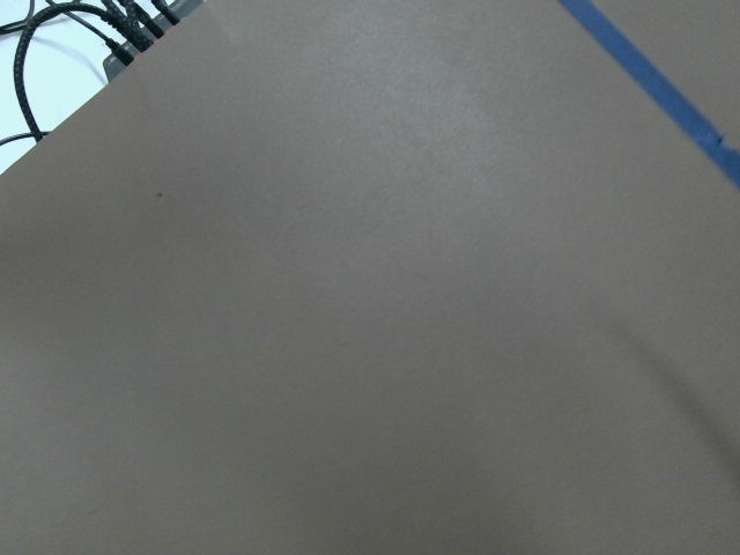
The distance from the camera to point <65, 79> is 447 mm.
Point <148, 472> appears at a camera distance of 254 mm.
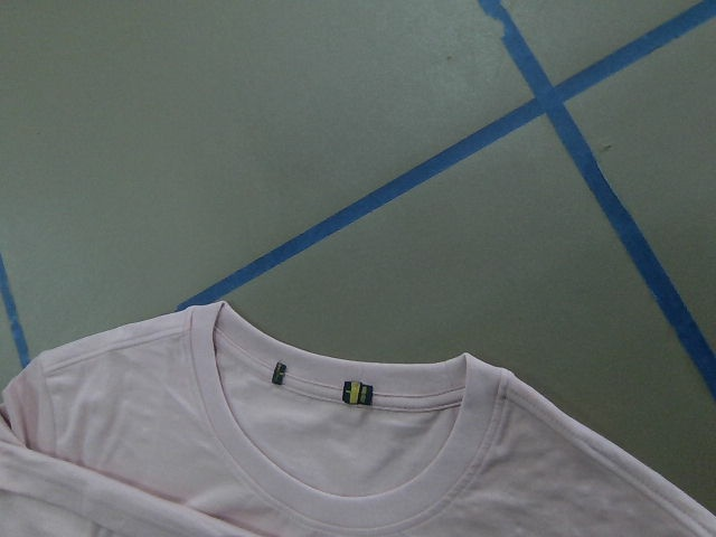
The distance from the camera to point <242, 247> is 327 mm.
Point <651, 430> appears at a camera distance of 242 mm.
